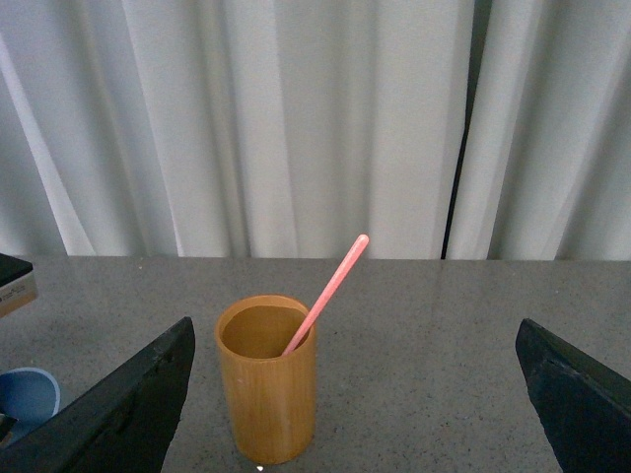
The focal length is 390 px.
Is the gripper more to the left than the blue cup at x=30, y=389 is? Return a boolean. false
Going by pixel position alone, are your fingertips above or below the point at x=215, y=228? below
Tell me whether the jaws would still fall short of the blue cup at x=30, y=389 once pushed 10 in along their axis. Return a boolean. false
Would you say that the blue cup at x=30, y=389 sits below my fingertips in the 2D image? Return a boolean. true
